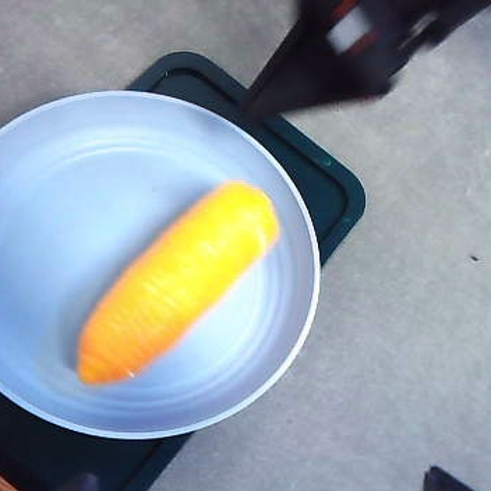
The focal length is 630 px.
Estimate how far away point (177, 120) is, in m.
0.388
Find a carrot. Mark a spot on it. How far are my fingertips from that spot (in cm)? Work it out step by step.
Where the fingertips would meet: pixel (268, 487), depth ≈ 12.3 cm
Carrot: pixel (189, 268), depth ≈ 33.9 cm
Forward = object depth - fingertip depth = 33.9 - 12.3 = 21.6 cm
Right of the fingertips ≈ -4.1 cm
Down from the fingertips ≈ -6.6 cm
Straight-line distance = sqrt(forward^2 + right^2 + down^2) = sqrt(21.6^2 + (-4.1)^2 + (-6.6)^2) = 23.0 cm
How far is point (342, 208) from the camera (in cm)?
41.3
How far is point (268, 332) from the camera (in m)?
0.366
